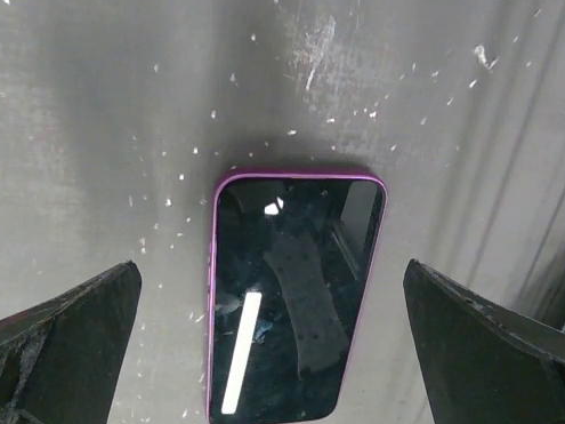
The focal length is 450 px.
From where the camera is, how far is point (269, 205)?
17.5 cm

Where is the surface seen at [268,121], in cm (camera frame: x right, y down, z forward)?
(-0.5, -3.4, 16.9)

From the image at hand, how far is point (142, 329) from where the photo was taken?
0.201 meters

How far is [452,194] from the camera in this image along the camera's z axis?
0.204 meters

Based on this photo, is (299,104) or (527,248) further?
(527,248)

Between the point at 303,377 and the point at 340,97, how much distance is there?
0.139 m

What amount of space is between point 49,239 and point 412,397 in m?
0.217

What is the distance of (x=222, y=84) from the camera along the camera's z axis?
159 millimetres

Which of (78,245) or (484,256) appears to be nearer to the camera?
(78,245)

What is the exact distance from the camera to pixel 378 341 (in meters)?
0.238

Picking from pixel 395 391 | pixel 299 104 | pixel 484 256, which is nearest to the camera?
pixel 299 104

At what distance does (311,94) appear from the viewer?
0.551ft

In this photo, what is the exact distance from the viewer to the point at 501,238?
22.3 cm

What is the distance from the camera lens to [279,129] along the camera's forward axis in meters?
0.172

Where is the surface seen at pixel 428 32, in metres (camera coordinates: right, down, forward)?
(0.055, -0.068, 0.167)

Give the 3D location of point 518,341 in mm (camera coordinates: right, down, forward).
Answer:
(45, 25, 85)

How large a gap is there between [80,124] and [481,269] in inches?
7.76

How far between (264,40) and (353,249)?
9.3cm

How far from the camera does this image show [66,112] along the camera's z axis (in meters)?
0.152

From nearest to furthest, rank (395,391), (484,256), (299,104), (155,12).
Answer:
1. (155,12)
2. (299,104)
3. (484,256)
4. (395,391)

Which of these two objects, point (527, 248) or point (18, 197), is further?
point (527, 248)

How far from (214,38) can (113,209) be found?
0.074m

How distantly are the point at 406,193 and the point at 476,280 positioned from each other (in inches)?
2.85
